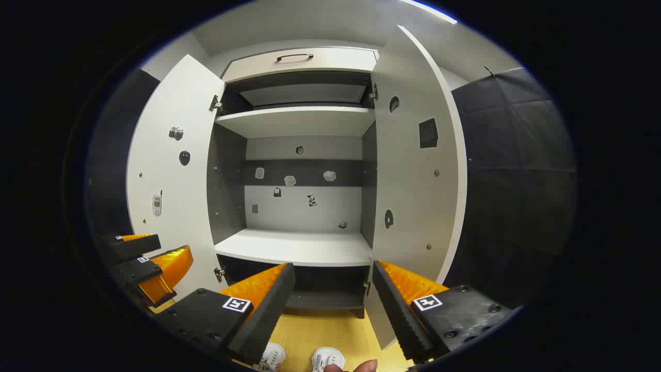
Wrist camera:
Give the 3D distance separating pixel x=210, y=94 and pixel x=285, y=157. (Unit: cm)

42.3 cm.

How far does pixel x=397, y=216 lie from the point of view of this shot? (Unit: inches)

10.4 in.

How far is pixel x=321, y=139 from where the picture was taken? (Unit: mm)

657 mm.

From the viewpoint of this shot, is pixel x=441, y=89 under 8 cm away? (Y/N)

N.

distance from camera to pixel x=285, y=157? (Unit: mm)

658 mm.

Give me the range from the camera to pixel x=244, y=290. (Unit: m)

0.086 m.

